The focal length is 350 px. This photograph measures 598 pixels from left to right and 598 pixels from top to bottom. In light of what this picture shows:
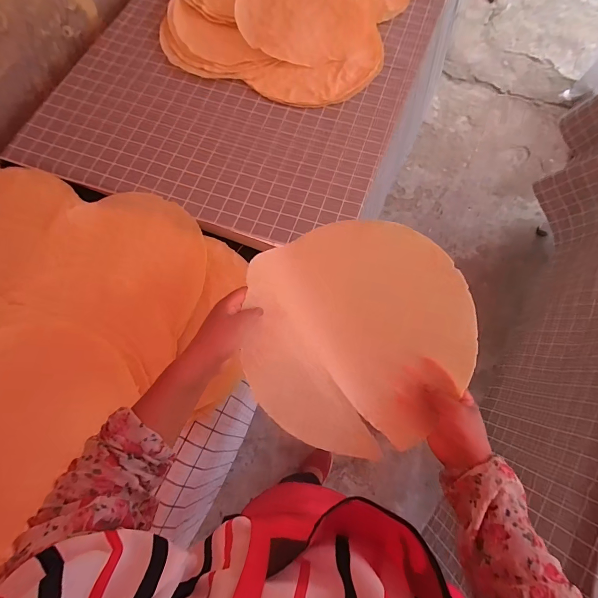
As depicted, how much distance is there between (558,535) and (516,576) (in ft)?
1.30

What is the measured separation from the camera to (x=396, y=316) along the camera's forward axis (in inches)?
20.20

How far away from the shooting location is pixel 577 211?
1047mm

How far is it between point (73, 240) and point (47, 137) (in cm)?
29.3

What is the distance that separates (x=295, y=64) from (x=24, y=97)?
731 mm

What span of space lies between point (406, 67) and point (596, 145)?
743 mm

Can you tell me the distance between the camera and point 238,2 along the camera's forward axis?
93.9 cm

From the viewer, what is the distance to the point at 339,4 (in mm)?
922

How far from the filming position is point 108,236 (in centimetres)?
72.6

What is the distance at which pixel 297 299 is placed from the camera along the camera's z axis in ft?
1.67

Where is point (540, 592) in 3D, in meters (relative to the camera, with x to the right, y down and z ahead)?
(0.237, 0.288, 0.332)

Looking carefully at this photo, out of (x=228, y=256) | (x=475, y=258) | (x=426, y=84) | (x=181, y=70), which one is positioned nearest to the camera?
(x=228, y=256)

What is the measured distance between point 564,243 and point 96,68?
141.2cm

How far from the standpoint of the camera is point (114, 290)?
69.3 cm

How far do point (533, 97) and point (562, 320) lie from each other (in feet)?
4.96

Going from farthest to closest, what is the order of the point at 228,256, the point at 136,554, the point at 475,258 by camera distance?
the point at 475,258
the point at 228,256
the point at 136,554

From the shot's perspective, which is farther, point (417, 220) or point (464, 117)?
point (464, 117)

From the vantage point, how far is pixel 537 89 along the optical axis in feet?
5.93

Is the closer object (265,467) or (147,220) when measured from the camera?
(147,220)

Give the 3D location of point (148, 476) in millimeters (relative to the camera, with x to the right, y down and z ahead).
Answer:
(-165, 195, 374)

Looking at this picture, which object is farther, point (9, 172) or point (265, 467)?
point (265, 467)

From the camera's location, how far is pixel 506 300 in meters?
1.37

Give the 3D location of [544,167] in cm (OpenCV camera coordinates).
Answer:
(117.2, -62.4, 169.4)
